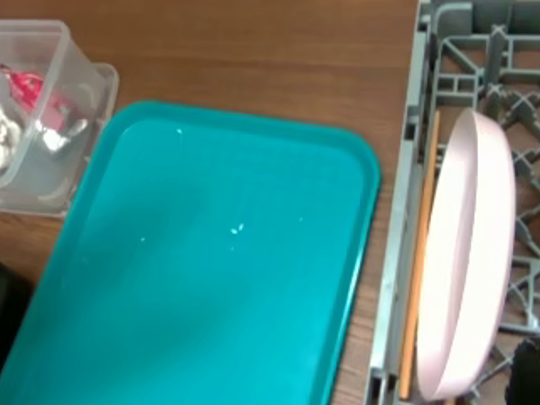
From where the picture was taken, point (x=221, y=177) is about 542 millimeters away.
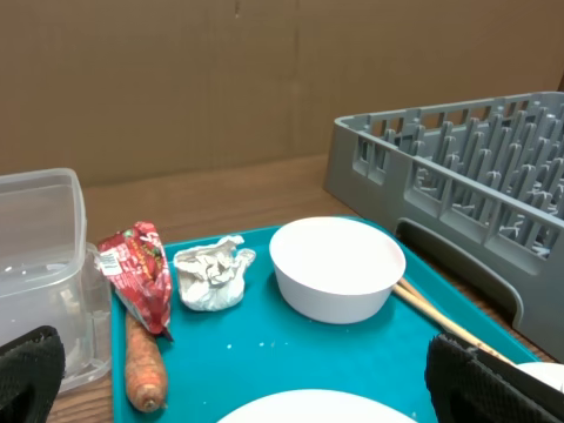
From where the picture was taken, point (x=22, y=169) is about 526 millimeters away.
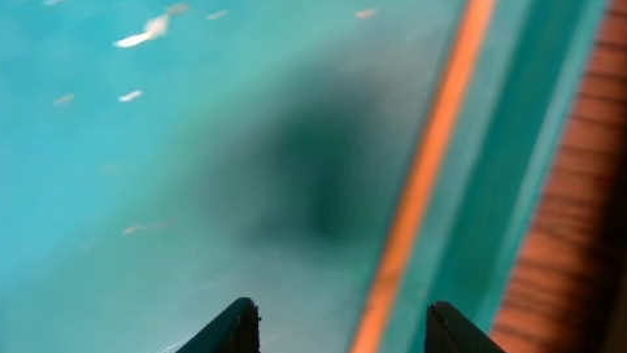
From where the picture was taken, point (x=516, y=323) is about 132 millimeters away.
